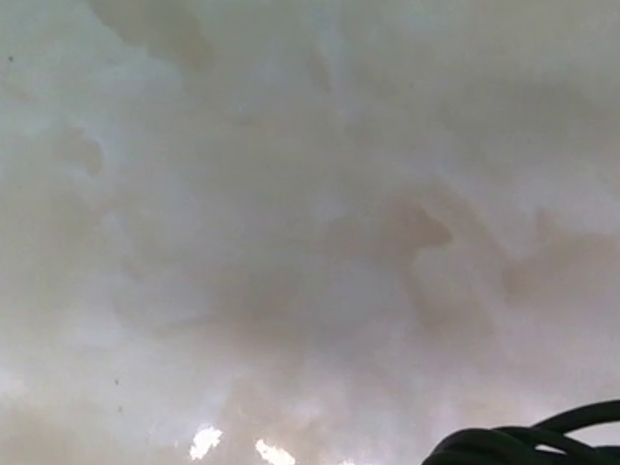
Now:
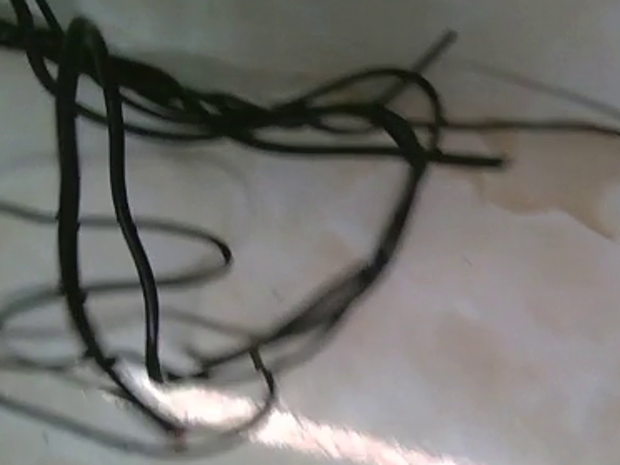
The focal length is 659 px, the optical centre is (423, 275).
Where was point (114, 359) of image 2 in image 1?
out of view
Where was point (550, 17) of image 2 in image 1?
out of view
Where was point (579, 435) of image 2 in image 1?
out of view
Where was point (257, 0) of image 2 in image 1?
out of view
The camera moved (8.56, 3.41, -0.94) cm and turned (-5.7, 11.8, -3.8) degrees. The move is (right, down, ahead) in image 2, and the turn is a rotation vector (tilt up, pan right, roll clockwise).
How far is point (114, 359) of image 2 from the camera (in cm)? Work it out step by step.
In image 1: out of view, so can't triangulate
Depth ≈ 15.7 cm
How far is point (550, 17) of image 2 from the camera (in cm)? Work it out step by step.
In image 1: out of view, so can't triangulate
Depth ≈ 14.9 cm
